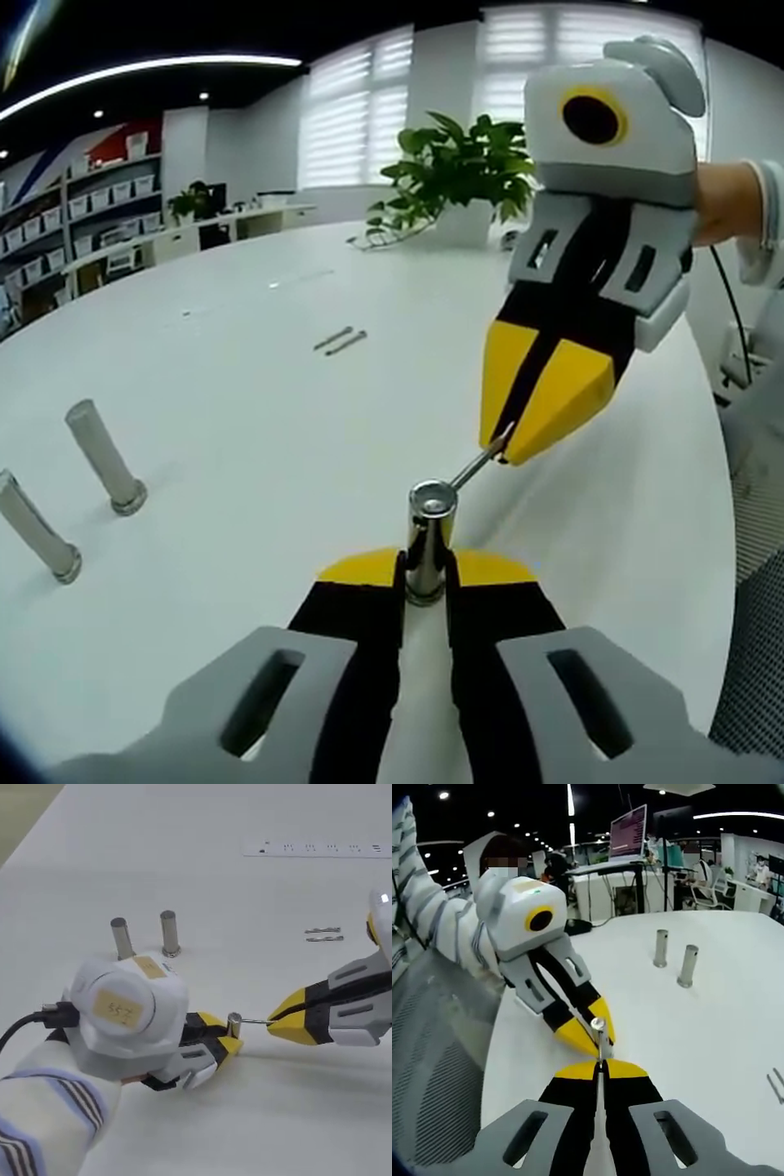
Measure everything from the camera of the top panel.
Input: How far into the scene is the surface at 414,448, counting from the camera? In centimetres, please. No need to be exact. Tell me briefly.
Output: The surface at 414,448 lies at roughly 20 centimetres from the camera.
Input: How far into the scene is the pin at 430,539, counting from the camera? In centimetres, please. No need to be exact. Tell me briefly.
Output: The pin at 430,539 lies at roughly 10 centimetres from the camera.
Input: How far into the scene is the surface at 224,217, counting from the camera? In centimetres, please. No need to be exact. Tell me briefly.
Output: The surface at 224,217 lies at roughly 263 centimetres from the camera.
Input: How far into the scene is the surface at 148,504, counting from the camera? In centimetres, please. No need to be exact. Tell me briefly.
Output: The surface at 148,504 lies at roughly 15 centimetres from the camera.
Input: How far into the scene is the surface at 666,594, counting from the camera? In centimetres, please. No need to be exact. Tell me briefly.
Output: The surface at 666,594 lies at roughly 11 centimetres from the camera.
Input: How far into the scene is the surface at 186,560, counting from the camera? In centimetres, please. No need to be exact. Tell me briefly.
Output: The surface at 186,560 lies at roughly 13 centimetres from the camera.
